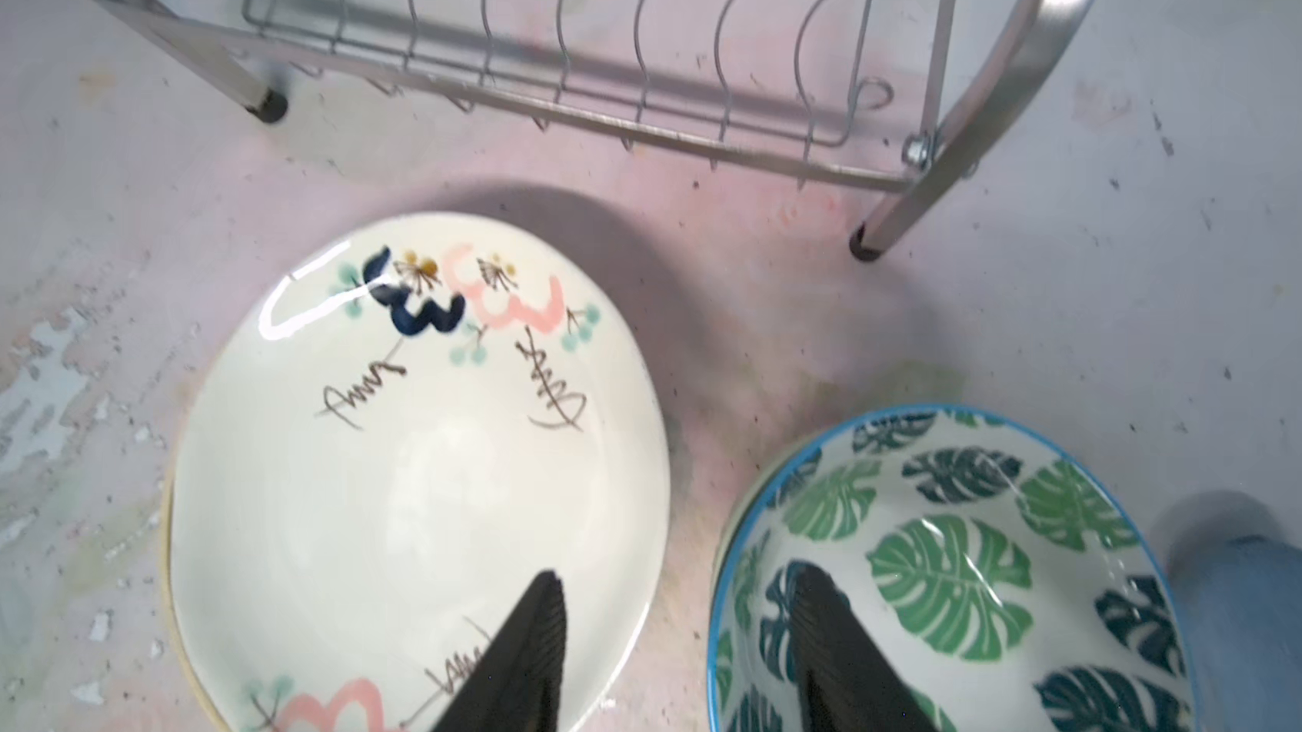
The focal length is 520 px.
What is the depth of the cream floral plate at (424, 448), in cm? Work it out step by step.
Physical size ≈ 19.7 cm
Edge pixels: (174, 476), (668, 476)
Size in pixels = 668 - 174 = 494 px
Depth = focal length × physical size / size in pixels = 520 × 19.7 / 494 = 20.7 cm
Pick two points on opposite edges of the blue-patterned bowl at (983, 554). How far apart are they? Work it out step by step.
Physical size ≈ 11.8 cm
Edge pixels: (720, 572), (1160, 572)
Size in pixels = 1160 - 720 = 440 px
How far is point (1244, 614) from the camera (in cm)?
19.5
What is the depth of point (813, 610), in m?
0.070
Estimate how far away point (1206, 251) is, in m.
0.240
